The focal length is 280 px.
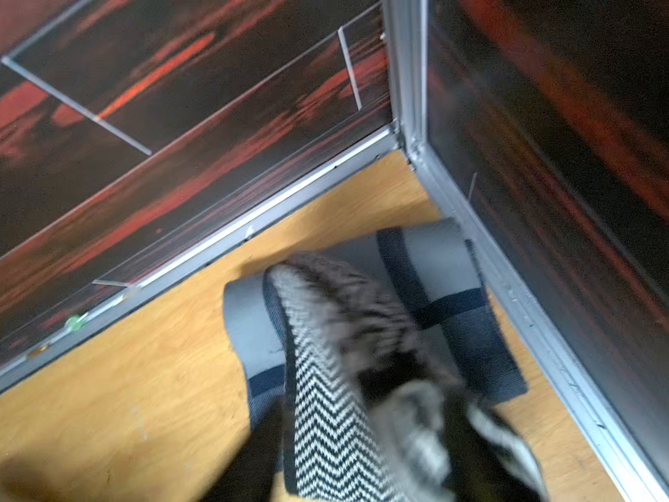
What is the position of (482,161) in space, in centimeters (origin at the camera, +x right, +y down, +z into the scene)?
(15.4, -8.7, 28.1)

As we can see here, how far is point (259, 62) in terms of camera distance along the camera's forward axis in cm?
27.0

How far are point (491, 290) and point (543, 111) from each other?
0.197 meters

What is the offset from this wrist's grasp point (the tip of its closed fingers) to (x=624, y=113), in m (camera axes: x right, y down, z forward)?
(0.134, -0.112, 0.031)

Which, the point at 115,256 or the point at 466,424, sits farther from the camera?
the point at 115,256

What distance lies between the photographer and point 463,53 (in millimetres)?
226

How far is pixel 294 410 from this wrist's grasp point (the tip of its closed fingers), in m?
0.043

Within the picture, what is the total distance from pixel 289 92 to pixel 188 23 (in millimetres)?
107

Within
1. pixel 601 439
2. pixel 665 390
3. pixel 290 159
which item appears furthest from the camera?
pixel 290 159

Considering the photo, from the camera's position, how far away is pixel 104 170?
295mm

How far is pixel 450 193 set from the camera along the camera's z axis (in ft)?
1.242

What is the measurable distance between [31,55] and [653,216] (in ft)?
1.290

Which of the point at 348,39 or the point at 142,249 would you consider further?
the point at 142,249

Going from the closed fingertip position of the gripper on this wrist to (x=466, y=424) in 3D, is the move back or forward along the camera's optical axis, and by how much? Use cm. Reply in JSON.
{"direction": "back", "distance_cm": 2.0}

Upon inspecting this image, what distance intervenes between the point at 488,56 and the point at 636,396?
0.291m

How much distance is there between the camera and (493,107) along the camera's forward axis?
8.77 inches

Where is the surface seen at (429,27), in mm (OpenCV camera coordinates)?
(90, -196, 258)

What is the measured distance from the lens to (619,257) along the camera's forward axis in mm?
170

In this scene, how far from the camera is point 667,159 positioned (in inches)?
4.63

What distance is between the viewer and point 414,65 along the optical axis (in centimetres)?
30.7

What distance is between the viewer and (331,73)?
0.313 metres

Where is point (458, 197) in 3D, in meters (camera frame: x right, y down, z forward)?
(0.171, -0.068, 0.374)

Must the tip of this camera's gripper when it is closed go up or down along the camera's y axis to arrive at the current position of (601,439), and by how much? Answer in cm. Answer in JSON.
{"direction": "down", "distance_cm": 12.1}

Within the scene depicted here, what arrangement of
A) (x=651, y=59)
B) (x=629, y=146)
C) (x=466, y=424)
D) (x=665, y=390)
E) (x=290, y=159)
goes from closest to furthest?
(x=466, y=424)
(x=651, y=59)
(x=629, y=146)
(x=665, y=390)
(x=290, y=159)

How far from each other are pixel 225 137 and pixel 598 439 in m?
0.482

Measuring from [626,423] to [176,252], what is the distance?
0.591 metres
